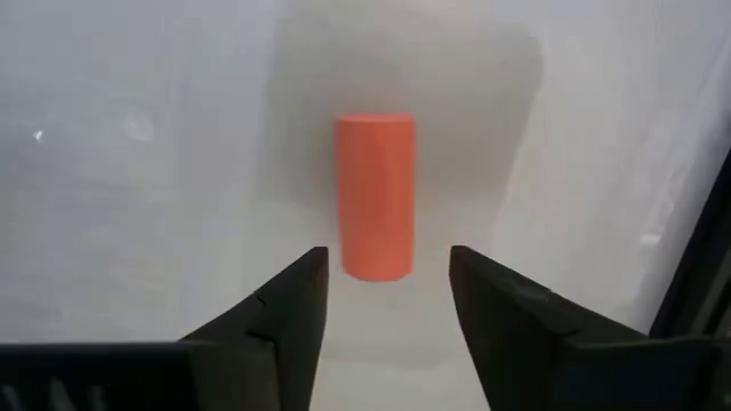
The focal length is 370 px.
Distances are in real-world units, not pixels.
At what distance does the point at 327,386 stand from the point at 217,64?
0.161 metres

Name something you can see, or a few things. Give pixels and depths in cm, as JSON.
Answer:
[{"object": "orange block", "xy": [374, 195], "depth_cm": 12.6}]

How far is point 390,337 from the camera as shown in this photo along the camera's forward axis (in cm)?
18.3

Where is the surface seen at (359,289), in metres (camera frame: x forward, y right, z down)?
(0.175, -0.002, 0.039)

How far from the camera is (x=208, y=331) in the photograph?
0.061 metres

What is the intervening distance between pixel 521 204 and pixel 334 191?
0.082 m

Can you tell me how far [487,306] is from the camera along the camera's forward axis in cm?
8.4

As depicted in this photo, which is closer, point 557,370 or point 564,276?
point 557,370

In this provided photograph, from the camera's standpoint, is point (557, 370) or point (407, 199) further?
point (407, 199)

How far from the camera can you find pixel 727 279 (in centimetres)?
16.6

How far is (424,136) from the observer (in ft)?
0.501

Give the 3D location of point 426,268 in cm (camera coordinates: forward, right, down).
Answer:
(17.2, 2.9, 2.9)

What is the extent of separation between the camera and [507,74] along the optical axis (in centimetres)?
14.6

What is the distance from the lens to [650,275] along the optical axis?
0.573 ft

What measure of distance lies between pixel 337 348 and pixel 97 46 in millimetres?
165

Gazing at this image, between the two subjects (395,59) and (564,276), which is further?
(564,276)

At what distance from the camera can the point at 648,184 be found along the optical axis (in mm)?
160

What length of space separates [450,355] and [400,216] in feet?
0.318
